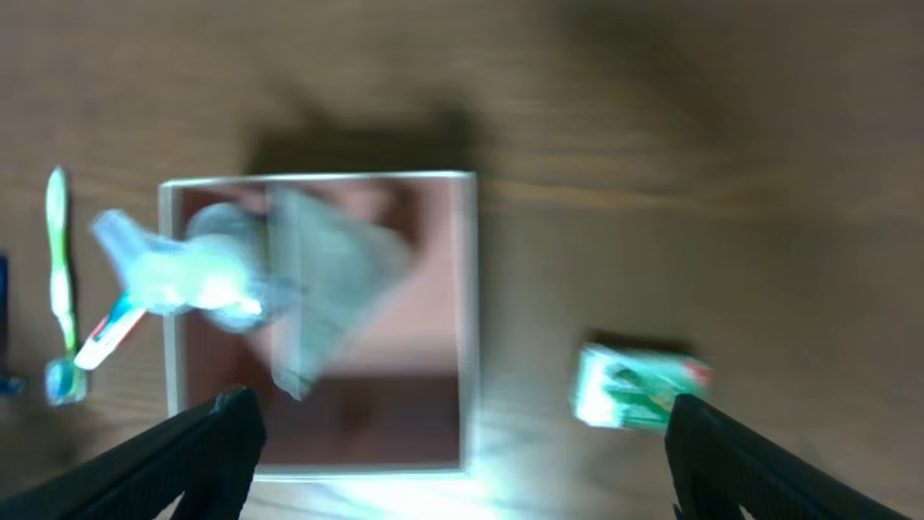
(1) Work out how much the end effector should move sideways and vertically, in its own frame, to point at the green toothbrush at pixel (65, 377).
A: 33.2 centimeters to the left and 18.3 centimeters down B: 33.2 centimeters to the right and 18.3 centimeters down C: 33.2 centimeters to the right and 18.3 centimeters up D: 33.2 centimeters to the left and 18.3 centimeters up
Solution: A: 33.2 centimeters to the left and 18.3 centimeters down
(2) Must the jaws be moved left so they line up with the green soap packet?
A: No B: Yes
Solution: A: No
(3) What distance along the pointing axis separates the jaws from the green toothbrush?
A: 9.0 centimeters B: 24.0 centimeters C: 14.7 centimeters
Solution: B: 24.0 centimeters
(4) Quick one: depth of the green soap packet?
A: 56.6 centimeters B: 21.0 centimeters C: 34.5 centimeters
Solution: C: 34.5 centimeters
